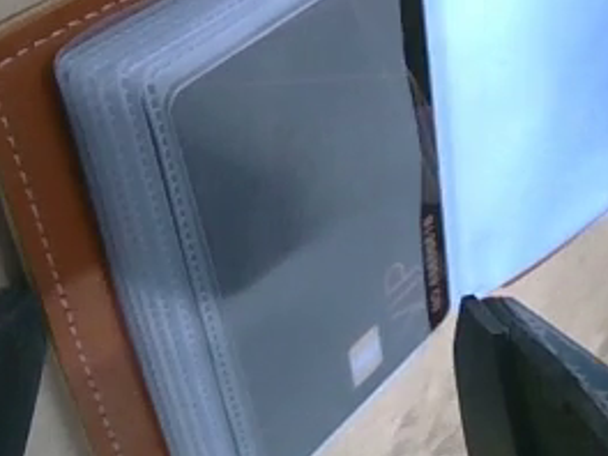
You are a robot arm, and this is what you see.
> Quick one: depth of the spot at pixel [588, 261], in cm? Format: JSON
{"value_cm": 27.3}
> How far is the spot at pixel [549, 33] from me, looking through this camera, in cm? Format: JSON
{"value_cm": 19.3}
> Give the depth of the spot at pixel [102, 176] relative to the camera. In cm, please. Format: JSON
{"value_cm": 14.0}
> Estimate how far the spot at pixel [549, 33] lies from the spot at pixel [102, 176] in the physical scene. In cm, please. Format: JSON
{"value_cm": 9.9}
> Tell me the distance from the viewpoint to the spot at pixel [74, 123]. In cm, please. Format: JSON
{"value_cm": 13.6}
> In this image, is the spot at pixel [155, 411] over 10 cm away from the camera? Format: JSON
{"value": true}
